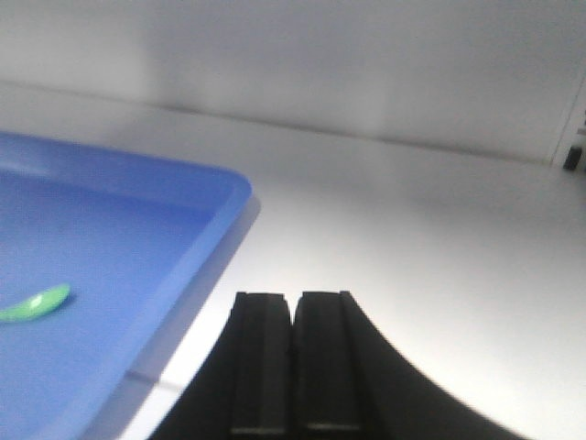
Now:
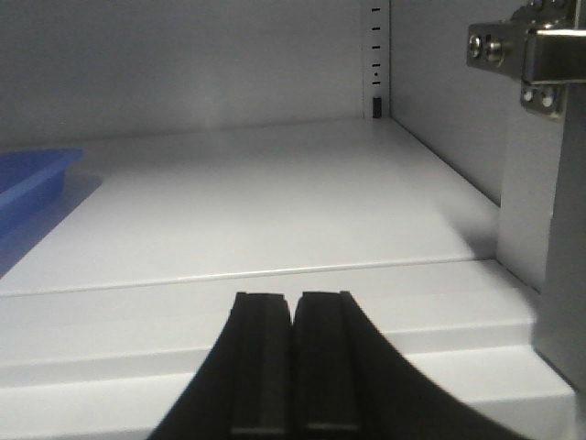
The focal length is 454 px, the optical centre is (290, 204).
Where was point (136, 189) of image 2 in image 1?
[296, 232]
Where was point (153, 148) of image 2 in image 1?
[312, 154]
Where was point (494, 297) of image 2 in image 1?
out of view
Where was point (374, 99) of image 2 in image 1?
[573, 149]
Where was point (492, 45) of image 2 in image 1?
out of view
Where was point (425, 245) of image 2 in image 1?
out of view
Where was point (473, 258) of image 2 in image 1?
out of view
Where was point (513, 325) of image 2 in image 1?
out of view
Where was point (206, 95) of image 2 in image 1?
[377, 99]
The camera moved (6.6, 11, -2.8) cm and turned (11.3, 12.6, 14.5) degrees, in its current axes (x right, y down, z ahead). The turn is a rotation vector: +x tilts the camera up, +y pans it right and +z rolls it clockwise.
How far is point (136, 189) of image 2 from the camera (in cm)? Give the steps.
In image 1: (296, 232)
Lens distortion: small
Corrected for the turn = (296, 232) rotated by (-11.3, -12.6, -14.5) degrees = (213, 336)
Shift in y = 336 - 189 = 147 px
Pixels from centre = 336 - 204 = 132 px
Depth = (focal length × move down - pixels from centre × move ahead) / shift = (454 × 11 - 132 × (-2.8)) / 147 = (4994 - (-369.6)) / 147 = 5363.6 / 147 = 36.5 cm
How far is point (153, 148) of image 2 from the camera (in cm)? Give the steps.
In image 1: (312, 154)
Lens distortion: small
Corrected for the turn = (312, 154) rotated by (-11.3, -12.6, -14.5) degrees = (210, 252)
Shift in y = 252 - 148 = 104 px
Pixels from centre = 252 - 204 = 48 px
Depth = (focal length × move down - pixels from centre × move ahead) / shift = (454 × 11 - 48 × (-2.8)) / 104 = (4994 - (-134.4)) / 104 = 5128.4 / 104 = 49.3 cm
